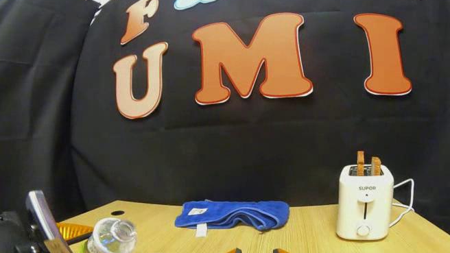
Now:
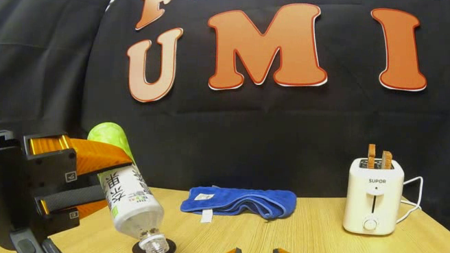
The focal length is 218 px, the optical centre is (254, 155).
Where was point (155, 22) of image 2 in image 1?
[140, 37]
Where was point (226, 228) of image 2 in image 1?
[221, 241]
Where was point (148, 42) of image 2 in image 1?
[133, 57]
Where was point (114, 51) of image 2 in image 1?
[100, 67]
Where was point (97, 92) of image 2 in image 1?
[85, 110]
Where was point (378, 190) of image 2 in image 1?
[368, 197]
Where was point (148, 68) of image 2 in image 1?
[135, 84]
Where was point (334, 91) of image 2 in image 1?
[320, 100]
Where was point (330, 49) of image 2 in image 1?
[314, 57]
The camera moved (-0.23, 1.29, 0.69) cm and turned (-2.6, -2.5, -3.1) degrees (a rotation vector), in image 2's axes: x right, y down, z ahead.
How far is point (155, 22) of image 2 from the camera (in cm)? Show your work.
In image 1: (140, 37)
Lens distortion: too large to triangulate
Depth ≈ 73.7 cm
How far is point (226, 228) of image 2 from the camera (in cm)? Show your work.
In image 1: (221, 241)
Lens distortion: too large to triangulate
Depth ≈ 51.8 cm
